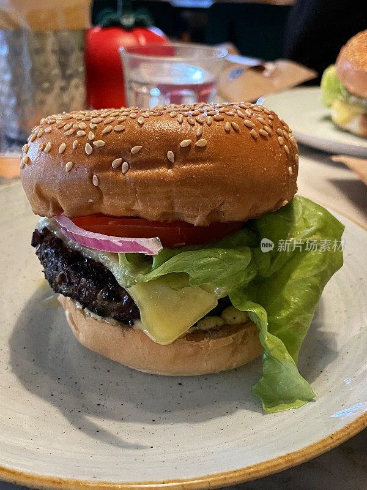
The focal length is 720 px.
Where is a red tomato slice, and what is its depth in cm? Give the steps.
Pixel: (157, 229)
Edge pixels: (73, 220), (239, 229)
Apparent span = √((239 − 73)² + (229 − 220)²) = 166 px
Actual span ≈ 7.7 cm
Distance from the camera = focal length × actual span ÷ apparent span = 720 × 7.7 ÷ 166 = 33.4 cm
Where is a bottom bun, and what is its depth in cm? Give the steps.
Pixel: (171, 354)
Edge pixels: (74, 334), (259, 354)
Apparent span = √((259 − 74)² + (354 − 334)²) = 186 px
Actual span ≈ 8.9 cm
Distance from the camera = focal length × actual span ÷ apparent span = 720 × 8.9 ÷ 186 = 34.5 cm
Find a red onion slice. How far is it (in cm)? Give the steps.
Pixel: (107, 240)
Edge pixels: (60, 228), (159, 251)
Apparent span = √((159 − 60)² + (251 − 228)²) = 102 px
Actual span ≈ 4.7 cm
Distance from the camera = focal length × actual span ÷ apparent span = 720 × 4.7 ÷ 102 = 33.2 cm
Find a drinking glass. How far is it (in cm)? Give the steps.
Pixel: (171, 73)
Edge pixels: (125, 77), (221, 70)
Apparent span = √((221 − 125)² + (77 − 70)²) = 96 px
Actual span ≈ 7.6 cm
Distance from the camera = focal length × actual span ÷ apparent span = 720 × 7.6 ÷ 96 = 57.0 cm
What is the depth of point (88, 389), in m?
0.340
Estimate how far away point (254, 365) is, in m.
0.353
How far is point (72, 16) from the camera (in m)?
0.544
